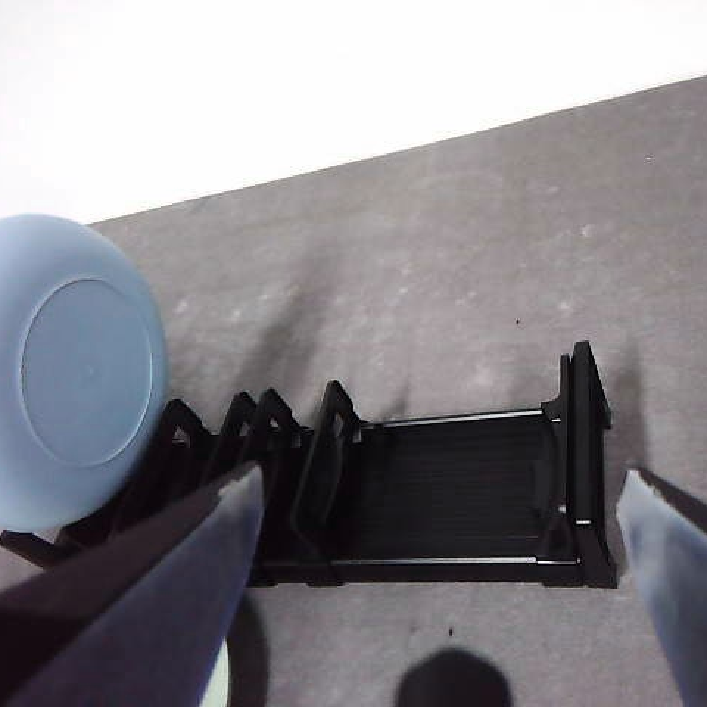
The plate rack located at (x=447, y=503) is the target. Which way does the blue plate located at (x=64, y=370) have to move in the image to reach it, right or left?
right
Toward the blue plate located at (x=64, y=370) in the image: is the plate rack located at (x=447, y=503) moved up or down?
up
